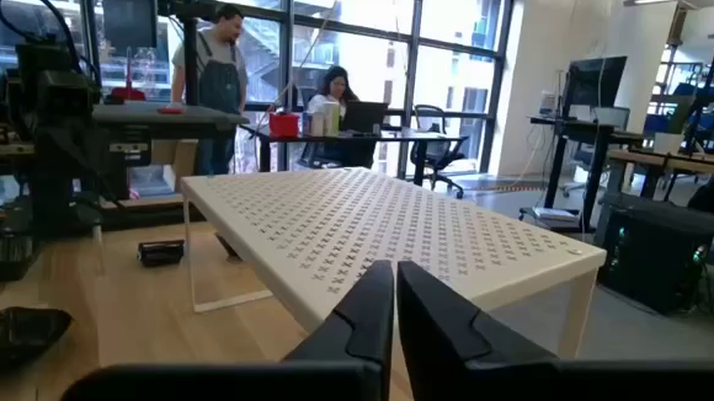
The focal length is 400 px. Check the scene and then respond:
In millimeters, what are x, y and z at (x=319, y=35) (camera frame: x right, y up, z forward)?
(-328, 1449, 3499)

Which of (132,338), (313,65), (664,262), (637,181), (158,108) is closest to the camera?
(132,338)

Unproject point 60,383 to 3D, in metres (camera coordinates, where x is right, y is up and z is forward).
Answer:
(-0.253, -0.156, 0.334)

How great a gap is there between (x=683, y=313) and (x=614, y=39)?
3.305m

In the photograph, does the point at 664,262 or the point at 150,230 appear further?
the point at 664,262

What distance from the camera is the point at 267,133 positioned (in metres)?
2.684

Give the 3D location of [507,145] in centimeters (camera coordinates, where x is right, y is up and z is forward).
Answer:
(178.4, 64.6, 468.4)

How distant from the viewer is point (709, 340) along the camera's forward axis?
2.070 metres

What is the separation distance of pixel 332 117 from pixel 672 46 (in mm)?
4230

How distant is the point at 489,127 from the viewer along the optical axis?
15.583 feet

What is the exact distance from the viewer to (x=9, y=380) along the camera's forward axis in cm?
33.2

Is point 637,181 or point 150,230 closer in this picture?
point 150,230

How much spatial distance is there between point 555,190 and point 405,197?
4042 millimetres

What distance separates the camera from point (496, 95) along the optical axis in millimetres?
4670

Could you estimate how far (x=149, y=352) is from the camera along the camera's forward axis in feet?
1.247

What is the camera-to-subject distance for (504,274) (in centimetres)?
23.6

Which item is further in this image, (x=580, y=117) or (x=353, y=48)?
(x=353, y=48)

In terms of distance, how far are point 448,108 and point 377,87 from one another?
97.1 cm

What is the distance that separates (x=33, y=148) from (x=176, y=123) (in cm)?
68.0

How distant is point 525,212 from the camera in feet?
12.587

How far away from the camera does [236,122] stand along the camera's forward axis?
1.233 metres

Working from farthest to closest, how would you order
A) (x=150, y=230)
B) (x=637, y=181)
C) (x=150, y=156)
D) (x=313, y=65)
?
1. (x=313, y=65)
2. (x=637, y=181)
3. (x=150, y=230)
4. (x=150, y=156)

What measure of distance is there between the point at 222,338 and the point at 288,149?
2860mm
